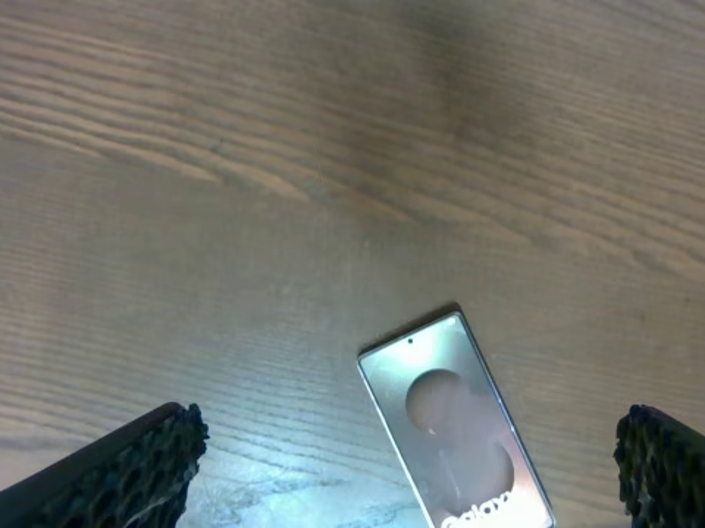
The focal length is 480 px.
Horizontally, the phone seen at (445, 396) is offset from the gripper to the right.
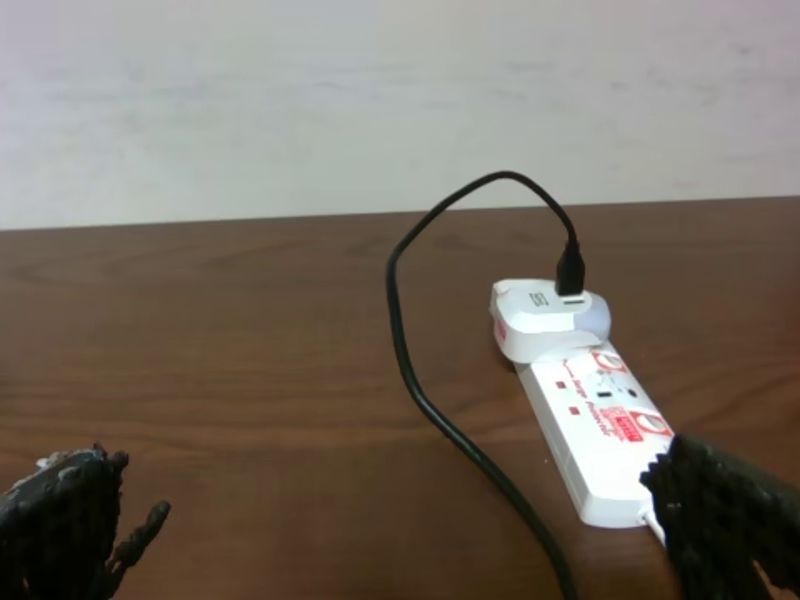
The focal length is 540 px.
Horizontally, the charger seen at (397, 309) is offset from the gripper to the right.
